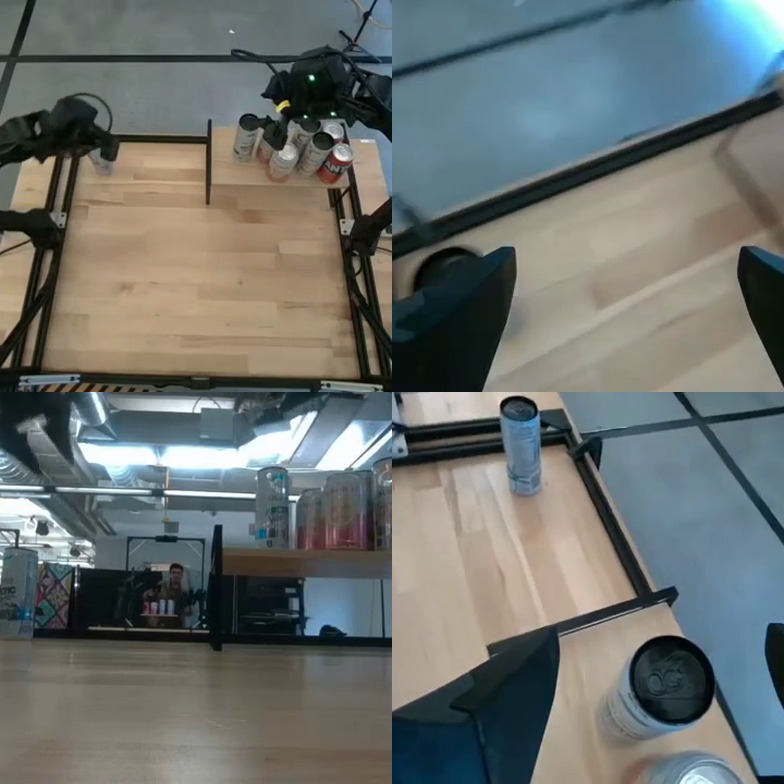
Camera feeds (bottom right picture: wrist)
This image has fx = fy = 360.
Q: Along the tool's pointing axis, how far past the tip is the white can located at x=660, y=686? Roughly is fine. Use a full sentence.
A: Only counting the approach direction, the white can located at x=660, y=686 is forward of the fingertip plane by 8 centimetres.
